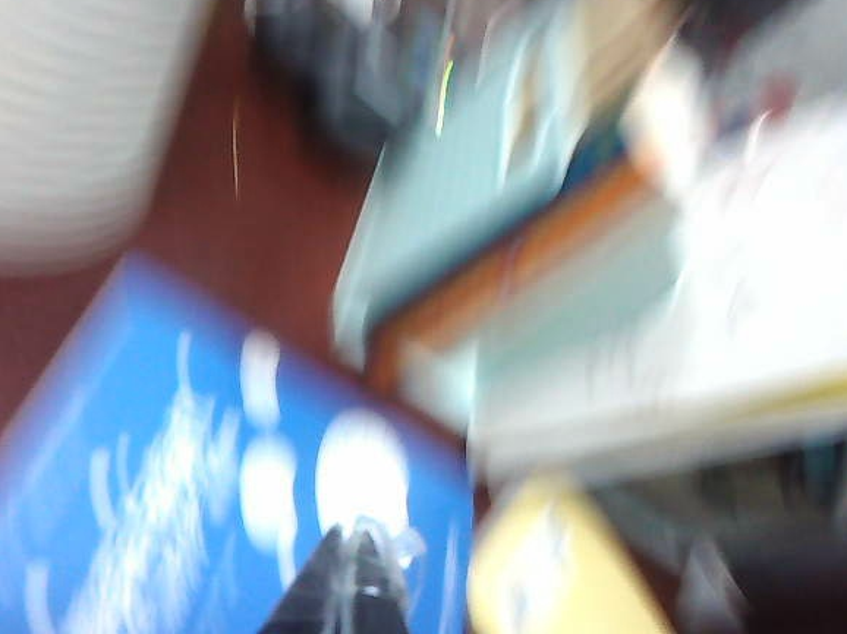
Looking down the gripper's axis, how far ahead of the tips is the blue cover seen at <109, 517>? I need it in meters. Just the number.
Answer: 0.105
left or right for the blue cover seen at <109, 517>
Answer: left
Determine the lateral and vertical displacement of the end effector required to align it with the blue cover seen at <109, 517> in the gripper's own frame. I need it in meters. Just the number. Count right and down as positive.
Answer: [-0.100, 0.112]
